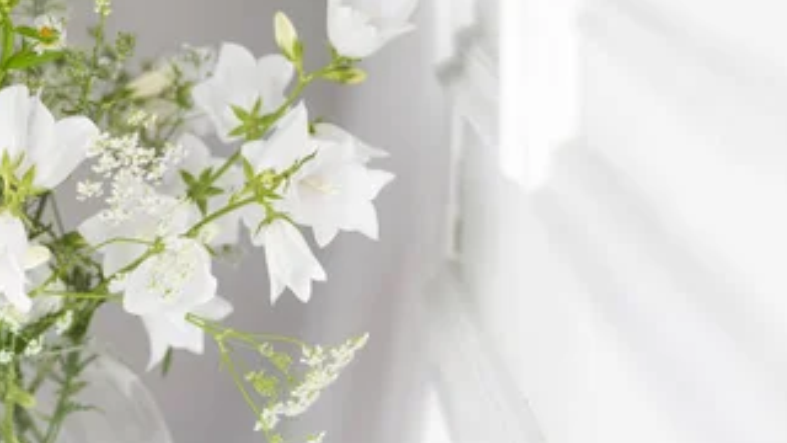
[request] Quick question, how long is the white flower near 320,175? Use centimeters. Digits only.
[reply] 5.3
[request] I'd like the distance from the camera to the white flower near 320,175. Use centimeters. Digits only.
[reply] 99.6
